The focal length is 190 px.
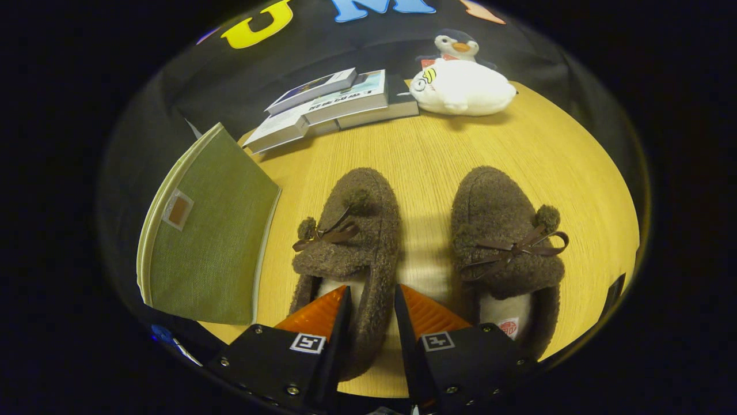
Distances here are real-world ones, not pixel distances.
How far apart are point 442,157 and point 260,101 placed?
0.808 m

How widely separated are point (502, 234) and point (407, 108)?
1.019 ft

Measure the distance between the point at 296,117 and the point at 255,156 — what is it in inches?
8.67

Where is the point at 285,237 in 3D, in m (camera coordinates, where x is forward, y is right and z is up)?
(0.260, -0.131, -0.038)

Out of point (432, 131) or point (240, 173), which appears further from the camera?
point (432, 131)

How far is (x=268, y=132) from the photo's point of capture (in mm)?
311

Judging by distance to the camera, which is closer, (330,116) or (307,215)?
(307,215)

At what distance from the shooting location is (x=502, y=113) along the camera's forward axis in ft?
0.827

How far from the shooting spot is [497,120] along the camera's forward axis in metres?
0.247

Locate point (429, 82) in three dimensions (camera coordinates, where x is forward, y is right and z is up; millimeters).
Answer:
(238, 97, 264)

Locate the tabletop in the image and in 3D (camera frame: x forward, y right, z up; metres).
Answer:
[425, 150], at (0.258, 0.077, 0.110)

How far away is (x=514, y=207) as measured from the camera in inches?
4.36

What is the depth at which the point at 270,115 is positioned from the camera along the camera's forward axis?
0.392 meters

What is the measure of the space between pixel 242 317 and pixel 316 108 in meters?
0.421

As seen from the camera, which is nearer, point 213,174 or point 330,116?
point 213,174

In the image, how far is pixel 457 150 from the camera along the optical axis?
239 millimetres

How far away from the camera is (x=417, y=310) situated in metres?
0.098

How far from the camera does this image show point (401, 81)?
357 mm
